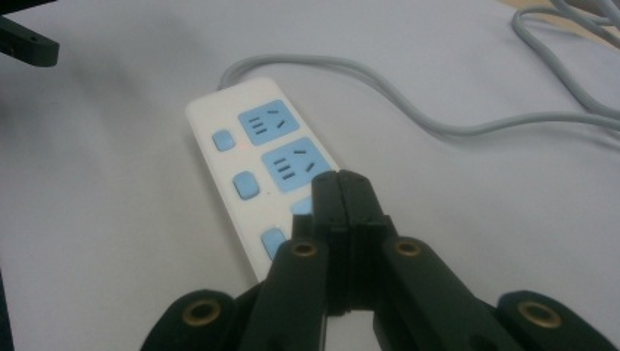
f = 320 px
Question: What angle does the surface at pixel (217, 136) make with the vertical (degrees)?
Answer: 86

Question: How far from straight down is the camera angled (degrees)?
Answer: 35

